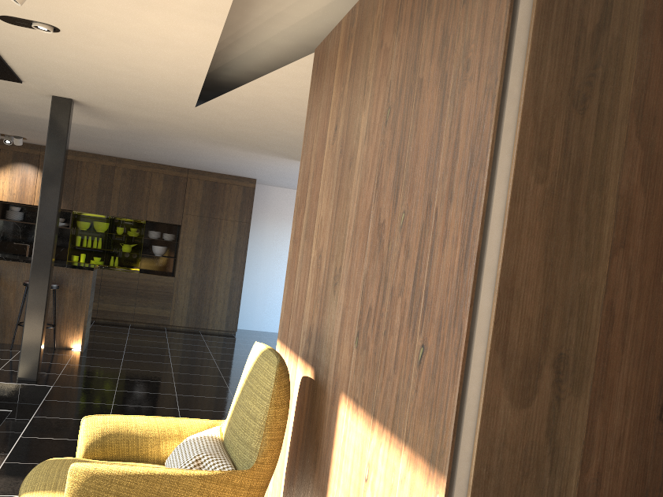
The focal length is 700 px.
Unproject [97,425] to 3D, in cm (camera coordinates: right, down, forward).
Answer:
(-105, 80, 314)

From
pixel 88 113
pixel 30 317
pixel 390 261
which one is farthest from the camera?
pixel 88 113

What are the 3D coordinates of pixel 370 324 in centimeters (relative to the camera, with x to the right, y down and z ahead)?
(14, 26, 241)

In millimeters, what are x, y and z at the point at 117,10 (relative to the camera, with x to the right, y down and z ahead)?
(-1145, -1275, 3808)

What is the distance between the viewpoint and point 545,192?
1736 mm

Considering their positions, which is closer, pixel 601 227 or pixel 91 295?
pixel 601 227

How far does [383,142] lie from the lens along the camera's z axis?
2.55 m

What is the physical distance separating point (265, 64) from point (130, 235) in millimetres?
6916

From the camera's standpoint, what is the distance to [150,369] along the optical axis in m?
7.97

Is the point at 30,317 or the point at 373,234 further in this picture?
the point at 30,317

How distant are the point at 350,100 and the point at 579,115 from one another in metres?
1.47

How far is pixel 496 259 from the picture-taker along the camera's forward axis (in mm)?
1729

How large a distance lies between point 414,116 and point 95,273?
748cm

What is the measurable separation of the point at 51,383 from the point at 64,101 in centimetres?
266

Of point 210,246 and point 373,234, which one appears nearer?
point 373,234

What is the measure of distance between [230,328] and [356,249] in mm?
9526

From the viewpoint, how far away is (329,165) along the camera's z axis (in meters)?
3.32

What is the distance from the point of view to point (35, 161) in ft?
36.5

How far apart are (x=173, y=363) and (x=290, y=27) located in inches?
198

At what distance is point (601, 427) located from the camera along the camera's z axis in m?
1.79

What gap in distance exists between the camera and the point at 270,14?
4502 mm

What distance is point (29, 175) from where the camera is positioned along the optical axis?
1112 cm

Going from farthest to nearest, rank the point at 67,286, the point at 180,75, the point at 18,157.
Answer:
the point at 18,157 → the point at 67,286 → the point at 180,75
